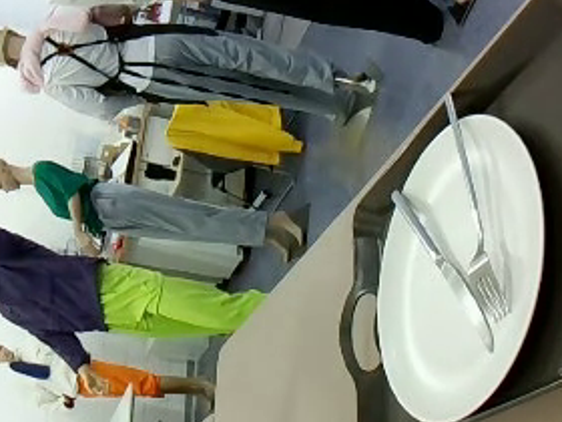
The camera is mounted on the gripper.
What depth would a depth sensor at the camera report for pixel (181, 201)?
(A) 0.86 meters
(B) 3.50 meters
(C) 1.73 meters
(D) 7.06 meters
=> B
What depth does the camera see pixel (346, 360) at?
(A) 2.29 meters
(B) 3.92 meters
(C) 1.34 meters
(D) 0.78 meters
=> D
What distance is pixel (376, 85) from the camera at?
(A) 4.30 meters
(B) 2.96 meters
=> B
